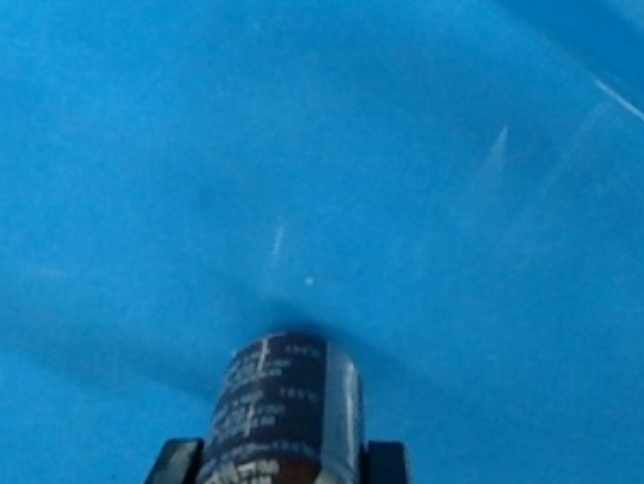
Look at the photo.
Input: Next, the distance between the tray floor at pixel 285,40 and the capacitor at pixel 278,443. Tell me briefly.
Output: ~7.5 centimeters
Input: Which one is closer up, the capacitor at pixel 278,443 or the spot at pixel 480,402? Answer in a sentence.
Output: That's the capacitor at pixel 278,443.
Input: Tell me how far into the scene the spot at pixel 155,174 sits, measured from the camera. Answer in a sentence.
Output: It's about 17.2 centimeters away.
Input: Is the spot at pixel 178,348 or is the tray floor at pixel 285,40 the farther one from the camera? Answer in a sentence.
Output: The spot at pixel 178,348 sits farther back.
